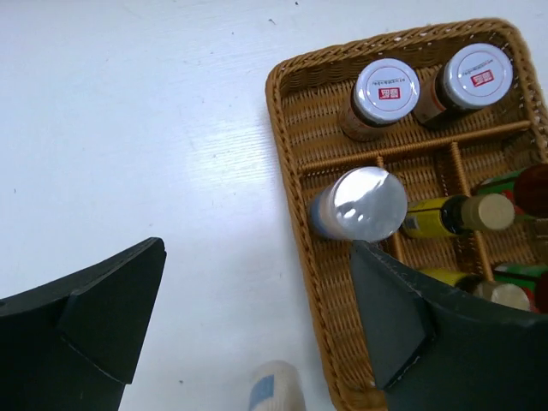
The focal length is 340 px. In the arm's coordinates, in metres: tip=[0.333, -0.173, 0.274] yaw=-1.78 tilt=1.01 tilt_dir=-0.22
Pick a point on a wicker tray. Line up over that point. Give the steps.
Wicker tray: pixel (499, 140)
Going straight down, the gripper lands at: (260, 249)
Gap right in the picture ~ 0.292 m
Gap up in the picture ~ 0.132 m
Picture right, in the arm's axes = (cos(yaw), sin(yaw)) = (cos(-1.78), sin(-1.78)) = (-0.208, -0.978)
Picture up, in the arm's axes = (-sin(yaw), cos(yaw)) = (0.978, -0.208)
Move = gap right * picture right + gap up * picture up = 0.292 * (-0.208, -0.978) + 0.132 * (0.978, -0.208) = (0.068, -0.313) m
New position = tip + move = (0.333, -0.173) + (0.068, -0.313) = (0.401, -0.486) m
Distance to move = sqrt(0.068**2 + (-0.313)**2) = 0.320 m
Lined up before the move (within 0.02 m)? 0.320 >= 0.02, so no
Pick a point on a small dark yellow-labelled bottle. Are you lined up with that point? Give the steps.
Small dark yellow-labelled bottle: pixel (454, 216)
Going straight down, the gripper lands at: (260, 249)
Gap right in the picture ~ 0.171 m
Gap up in the picture ~ 0.029 m
Picture right, in the arm's axes = (cos(yaw), sin(yaw)) = (cos(-1.78), sin(-1.78)) = (-0.208, -0.978)
Picture up, in the arm's axes = (-sin(yaw), cos(yaw)) = (0.978, -0.208)
Move = gap right * picture right + gap up * picture up = 0.171 * (-0.208, -0.978) + 0.029 * (0.978, -0.208) = (-0.007, -0.173) m
New position = tip + move = (0.333, -0.173) + (-0.007, -0.173) = (0.326, -0.346) m
Distance to move = sqrt((-0.007)**2 + (-0.173)**2) = 0.173 m
Lined up (within 0.02 m)? 0.173 >= 0.02, so no
